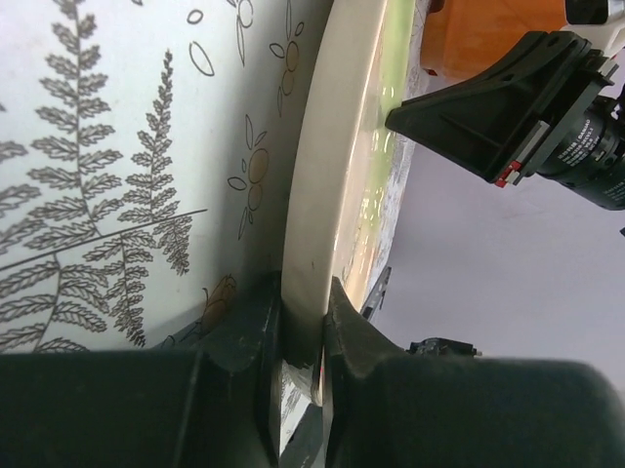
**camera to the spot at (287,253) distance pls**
I'd estimate 0.107 meters.

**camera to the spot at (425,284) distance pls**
I'd estimate 0.750 meters.

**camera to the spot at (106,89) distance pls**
I'd estimate 0.060 meters.

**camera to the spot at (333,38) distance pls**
I'd estimate 0.101 meters.

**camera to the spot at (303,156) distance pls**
I'd estimate 0.101 meters.

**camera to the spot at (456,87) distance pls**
I'd estimate 0.265 meters.

